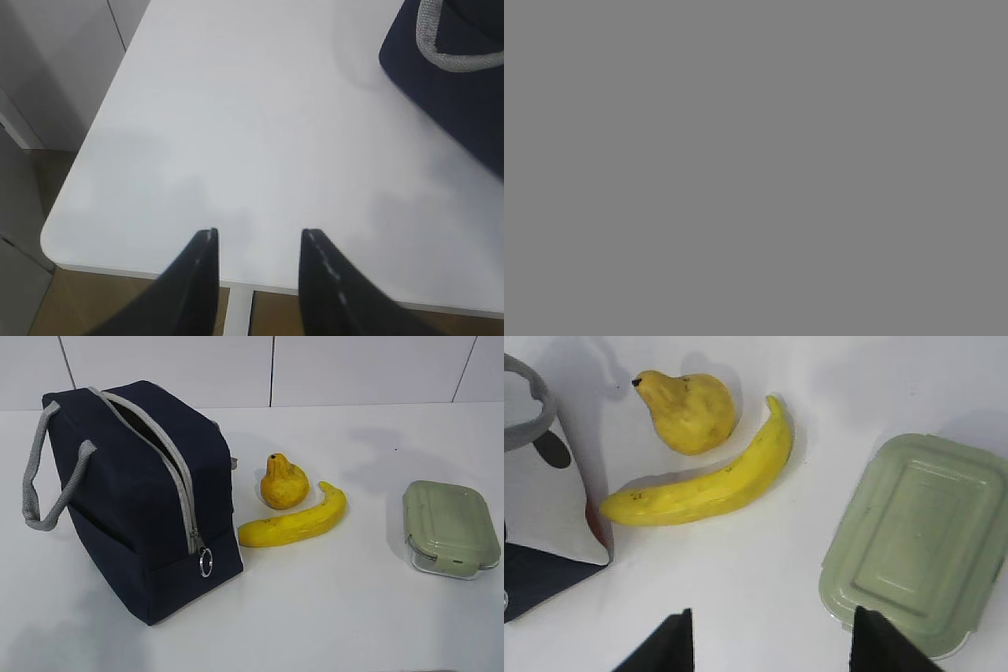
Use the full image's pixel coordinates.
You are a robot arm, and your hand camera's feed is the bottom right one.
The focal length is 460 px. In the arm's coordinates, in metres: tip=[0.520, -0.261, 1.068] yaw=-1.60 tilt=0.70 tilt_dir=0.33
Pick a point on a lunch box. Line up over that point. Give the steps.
Lunch box: pixel (922, 543)
Going straight down, the gripper lands at: (859, 648)
Gap right in the image ≈ 0.051 m
Gap up in the image ≈ 0.068 m
Image right, in the arm's axes = (cos(yaw), sin(yaw)) = (cos(-1.60), sin(-1.60)) = (-0.029, -1.000)
Image up, in the arm's axes = (-sin(yaw), cos(yaw)) = (1.000, -0.029)
Move = gap right × image right + gap up × image up = 0.051 × (-0.029, -1.000) + 0.068 × (1.000, -0.029) = (0.067, -0.053) m
Target = tip + move = (0.520, -0.261) + (0.067, -0.053) = (0.587, -0.314) m
Length of the move = √(0.067² + (-0.053)²) = 0.085 m
Already lined up (within 0.02 m)? 0.085 ≥ 0.02, so no
